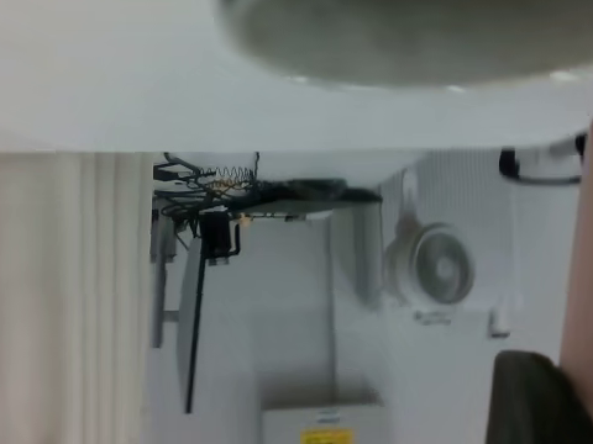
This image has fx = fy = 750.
1. Do you think point (384, 153) or point (200, 405) is closer to the camera?
point (384, 153)
2. Which has the larger distance to the camera, point (429, 253) or point (339, 269)?
point (339, 269)
3. Estimate depth: point (535, 90).
approximately 0.53 m
4. How far is it from point (500, 348) over to point (535, 90)?
approximately 2.40 m
5. Find the depth of point (500, 348).
approximately 2.79 m
6. what's the real distance point (562, 204) to point (384, 153)
approximately 1.79 m
7. What depth does the camera see point (562, 204) at?
approximately 2.78 m
8. Using depth, how far is point (339, 269) from point (429, 253)?
approximately 0.46 m
